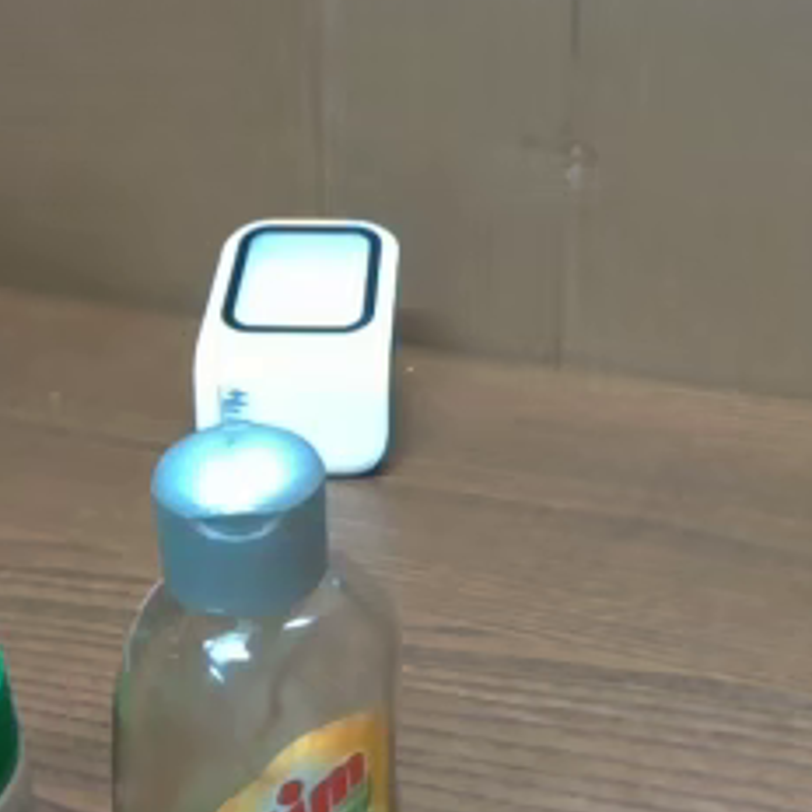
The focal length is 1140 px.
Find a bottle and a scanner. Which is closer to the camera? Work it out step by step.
Bottle: pixel (260, 757), depth ≈ 20.8 cm
Scanner: pixel (302, 337), depth ≈ 52.1 cm
Depths: 20.8 < 52.1
Closer: bottle
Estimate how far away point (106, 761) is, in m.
0.36
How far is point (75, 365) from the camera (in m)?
0.65
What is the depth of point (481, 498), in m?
0.51
